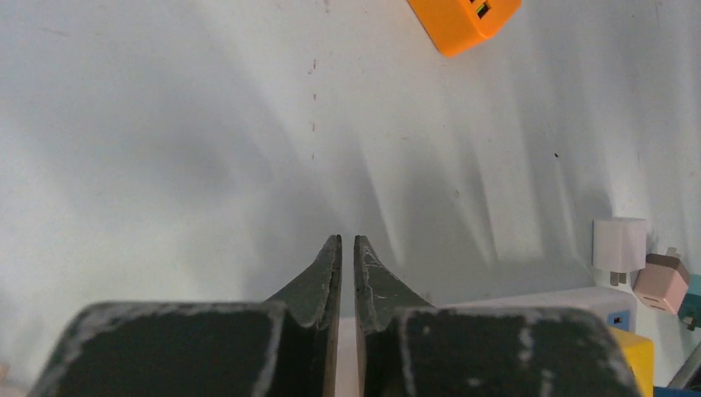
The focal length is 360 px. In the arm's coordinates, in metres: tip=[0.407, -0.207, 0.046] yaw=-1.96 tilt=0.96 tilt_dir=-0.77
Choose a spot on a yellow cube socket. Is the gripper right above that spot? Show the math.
Yellow cube socket: pixel (460, 22)
Where the gripper would land: (313, 232)
Gap right in the picture ≈ 0.076 m
Gap up in the picture ≈ 0.113 m
Picture right, in the arm's axes = (cos(yaw), sin(yaw)) = (cos(-1.96), sin(-1.96)) = (-0.379, -0.925)
Picture up, in the arm's axes = (-sin(yaw), cos(yaw)) = (0.925, -0.379)
Move = gap right × picture right + gap up × picture up = 0.076 × (-0.379, -0.925) + 0.113 × (0.925, -0.379) = (0.076, -0.113) m
Goal = tip + move = (0.407, -0.207) + (0.076, -0.113) = (0.483, -0.320) m
Length of the move = √(0.076² + (-0.113)²) = 0.136 m
Lined up (within 0.02 m)? 0.136 ≥ 0.02, so no
